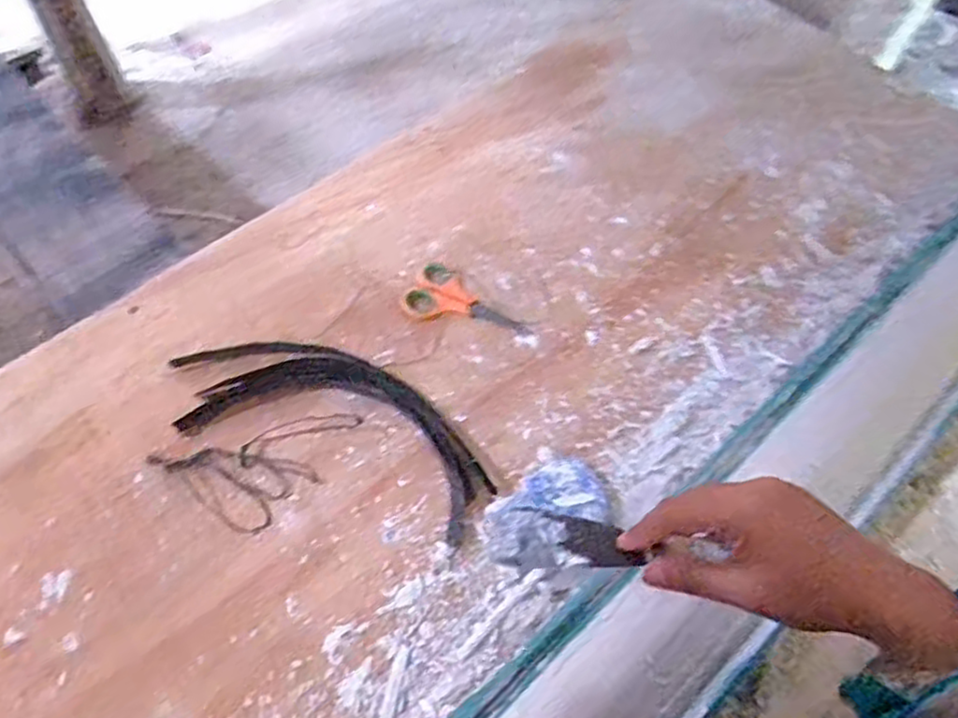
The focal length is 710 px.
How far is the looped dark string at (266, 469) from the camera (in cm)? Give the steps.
Endpoints: (154, 467), (363, 418)
True size ≈ 17.2 cm
Size in pixels = √((363 − 154)² + (467 − 418)²) = 215 px
Distance from the camera = focal length × true size / size in pixels = 710 × 17.2 / 215 = 56.8 cm
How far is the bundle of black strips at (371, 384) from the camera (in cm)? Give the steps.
Endpoints: (172, 359), (497, 493)
True size ≈ 29.4 cm
Size in pixels = √((497 − 172)² + (493 − 359)²) = 352 px
Distance from the camera = focal length × true size / size in pixels = 710 × 29.4 / 352 = 59.3 cm
